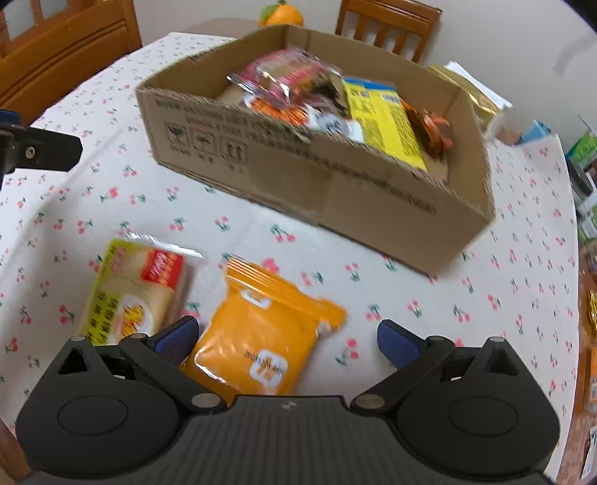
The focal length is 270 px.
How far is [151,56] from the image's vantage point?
33.7 centimetres

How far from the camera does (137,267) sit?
0.15 m

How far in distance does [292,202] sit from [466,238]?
0.12 meters

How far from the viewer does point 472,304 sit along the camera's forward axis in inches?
7.43

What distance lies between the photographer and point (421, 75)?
0.27 meters

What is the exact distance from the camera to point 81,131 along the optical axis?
0.775ft

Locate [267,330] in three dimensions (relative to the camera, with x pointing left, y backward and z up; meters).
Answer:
(0.011, -0.136, -0.038)

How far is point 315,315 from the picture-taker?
14.8cm

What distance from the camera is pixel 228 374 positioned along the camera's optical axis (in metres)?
0.12

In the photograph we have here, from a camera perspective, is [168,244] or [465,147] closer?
[168,244]

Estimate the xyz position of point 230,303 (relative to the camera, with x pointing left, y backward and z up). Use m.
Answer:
(0.031, -0.142, -0.025)

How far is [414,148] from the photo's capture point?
8.67 inches

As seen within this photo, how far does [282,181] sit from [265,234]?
4.0cm

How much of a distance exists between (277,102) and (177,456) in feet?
0.87

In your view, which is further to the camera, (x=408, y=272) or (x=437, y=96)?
(x=437, y=96)

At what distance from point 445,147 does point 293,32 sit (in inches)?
9.73

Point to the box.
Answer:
(335, 194)

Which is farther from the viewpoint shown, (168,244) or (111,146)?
(111,146)

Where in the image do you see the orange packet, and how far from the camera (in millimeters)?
(261, 335), 134 millimeters
